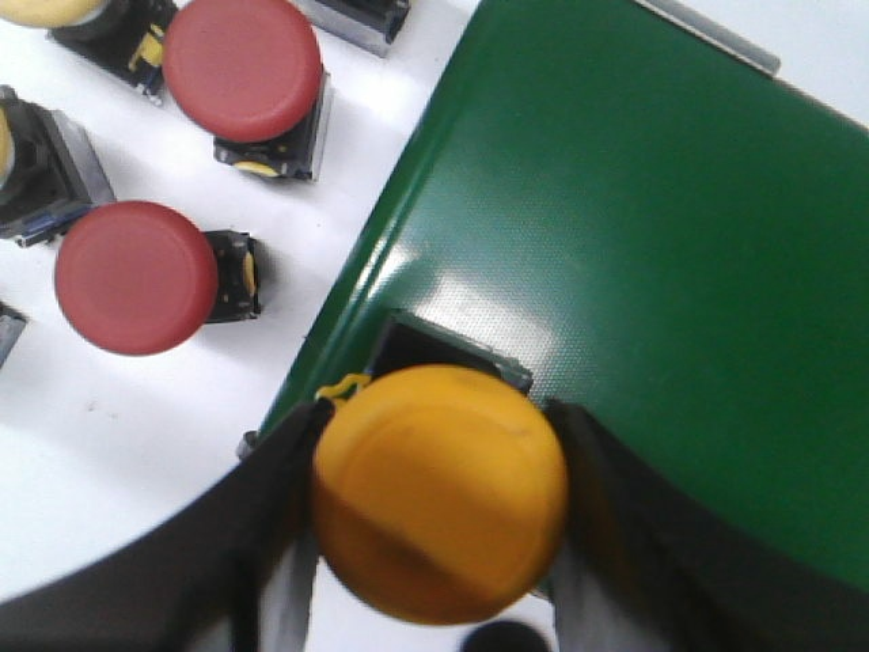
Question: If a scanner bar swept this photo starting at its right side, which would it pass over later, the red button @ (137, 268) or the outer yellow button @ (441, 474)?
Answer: the red button

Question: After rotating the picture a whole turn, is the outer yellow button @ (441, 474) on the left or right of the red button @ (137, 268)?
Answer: right

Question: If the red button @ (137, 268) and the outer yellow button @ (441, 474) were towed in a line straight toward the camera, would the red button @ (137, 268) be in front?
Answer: no

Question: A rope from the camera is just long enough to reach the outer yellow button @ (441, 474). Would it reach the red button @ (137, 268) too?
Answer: no

